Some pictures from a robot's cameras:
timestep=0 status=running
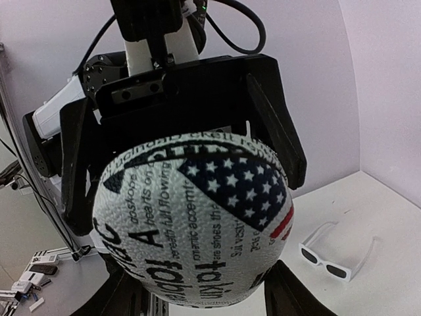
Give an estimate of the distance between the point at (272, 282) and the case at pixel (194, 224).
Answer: ~62 millimeters.
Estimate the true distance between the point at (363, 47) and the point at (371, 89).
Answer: ~129 millimeters.
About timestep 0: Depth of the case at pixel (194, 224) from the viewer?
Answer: ~50 millimeters.
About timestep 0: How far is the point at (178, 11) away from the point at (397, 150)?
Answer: ~700 millimeters.
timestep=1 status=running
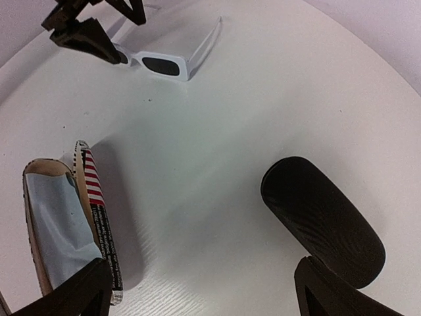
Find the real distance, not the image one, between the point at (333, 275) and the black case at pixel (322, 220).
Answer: ~122 millimeters.
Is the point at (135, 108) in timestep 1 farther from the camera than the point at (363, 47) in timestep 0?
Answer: No.
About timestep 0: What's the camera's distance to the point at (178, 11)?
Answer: ~104 millimeters.
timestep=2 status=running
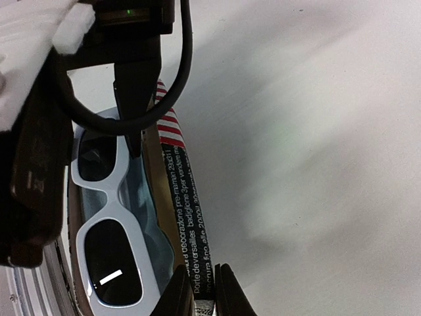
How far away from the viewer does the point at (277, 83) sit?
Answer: ~167 millimeters.
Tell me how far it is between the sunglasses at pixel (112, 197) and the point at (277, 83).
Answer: ~145 millimeters.
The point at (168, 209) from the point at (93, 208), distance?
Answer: ~51 millimeters.
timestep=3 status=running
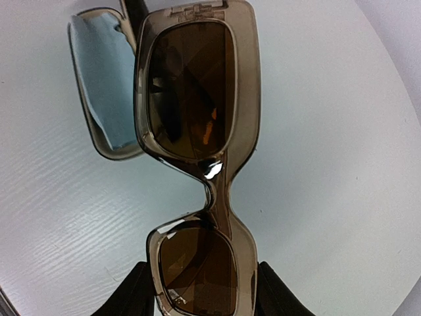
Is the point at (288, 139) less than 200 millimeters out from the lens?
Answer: No.
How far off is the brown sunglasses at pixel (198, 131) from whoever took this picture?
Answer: ~82 millimeters.
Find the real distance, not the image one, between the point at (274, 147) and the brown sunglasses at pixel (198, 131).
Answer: ~169 millimeters.
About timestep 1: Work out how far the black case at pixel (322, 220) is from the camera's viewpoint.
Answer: ~180 millimeters.
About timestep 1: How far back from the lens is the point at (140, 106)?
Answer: ~261 millimeters.
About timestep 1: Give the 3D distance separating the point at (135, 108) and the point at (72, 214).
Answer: ~142 millimeters.
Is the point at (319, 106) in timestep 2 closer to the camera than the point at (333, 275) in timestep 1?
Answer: No.
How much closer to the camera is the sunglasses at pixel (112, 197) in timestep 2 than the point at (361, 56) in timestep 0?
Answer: 404 millimeters.
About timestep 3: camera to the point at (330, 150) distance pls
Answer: ~248 millimeters.
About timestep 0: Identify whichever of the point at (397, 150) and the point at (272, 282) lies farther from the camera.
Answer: The point at (397, 150).
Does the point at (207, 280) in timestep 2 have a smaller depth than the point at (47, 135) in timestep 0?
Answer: Yes.
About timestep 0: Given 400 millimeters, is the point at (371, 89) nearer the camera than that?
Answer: No.
